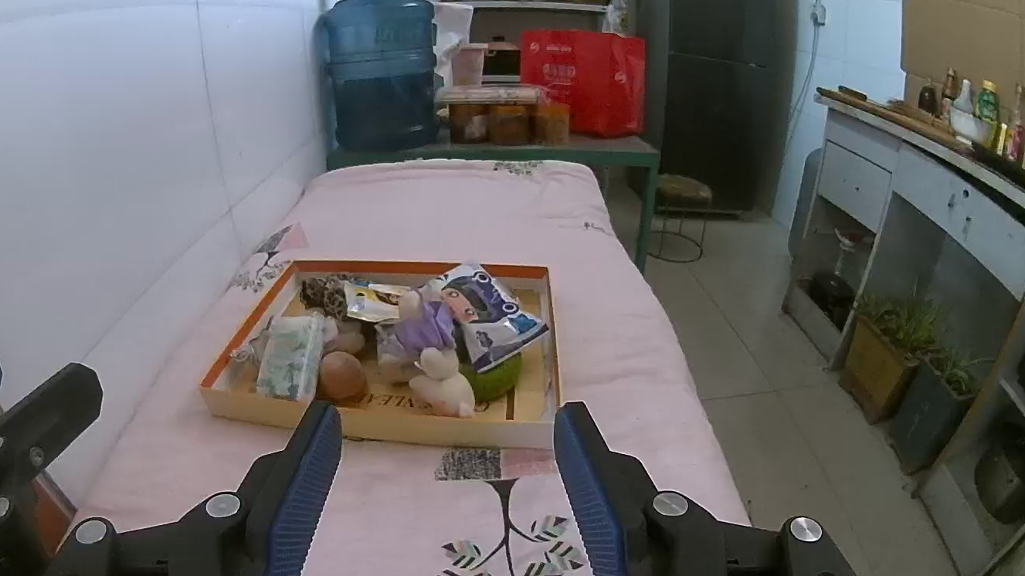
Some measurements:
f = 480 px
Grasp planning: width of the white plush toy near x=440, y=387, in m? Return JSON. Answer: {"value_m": 0.044}
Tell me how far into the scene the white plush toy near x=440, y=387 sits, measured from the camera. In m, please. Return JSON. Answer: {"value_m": 0.343}
